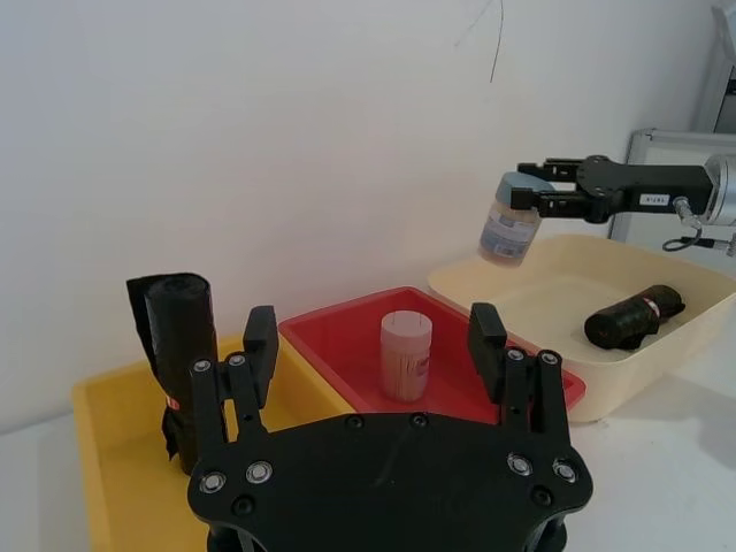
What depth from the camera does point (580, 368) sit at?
44.0cm

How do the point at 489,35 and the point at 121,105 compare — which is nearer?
the point at 121,105

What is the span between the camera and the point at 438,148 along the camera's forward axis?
2.027 feet

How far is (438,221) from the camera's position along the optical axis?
2.216 feet

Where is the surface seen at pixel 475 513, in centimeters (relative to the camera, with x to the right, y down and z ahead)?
(2.5, 5.5, 10.5)

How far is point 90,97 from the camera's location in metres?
0.387

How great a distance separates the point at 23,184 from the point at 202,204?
0.494ft

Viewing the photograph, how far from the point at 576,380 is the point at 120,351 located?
18.37 inches

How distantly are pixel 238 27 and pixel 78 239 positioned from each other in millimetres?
252

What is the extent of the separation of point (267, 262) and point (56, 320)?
0.217m

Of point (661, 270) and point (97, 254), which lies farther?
point (661, 270)

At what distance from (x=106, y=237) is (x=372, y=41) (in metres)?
0.351

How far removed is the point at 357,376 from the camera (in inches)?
21.50

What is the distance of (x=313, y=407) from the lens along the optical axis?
0.421m

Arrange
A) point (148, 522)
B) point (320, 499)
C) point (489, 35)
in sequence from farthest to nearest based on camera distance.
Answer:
1. point (489, 35)
2. point (148, 522)
3. point (320, 499)

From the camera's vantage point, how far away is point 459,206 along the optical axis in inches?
27.11

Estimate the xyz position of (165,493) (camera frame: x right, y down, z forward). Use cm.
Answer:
(-17.4, 18.6, 38.5)

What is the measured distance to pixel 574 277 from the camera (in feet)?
2.621

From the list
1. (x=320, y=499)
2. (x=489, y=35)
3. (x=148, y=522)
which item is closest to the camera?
(x=320, y=499)

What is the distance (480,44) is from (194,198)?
418mm

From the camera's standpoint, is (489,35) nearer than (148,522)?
No

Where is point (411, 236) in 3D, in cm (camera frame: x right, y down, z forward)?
(6.4, -6.0, 65.6)

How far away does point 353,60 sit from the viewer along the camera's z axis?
50.4 cm
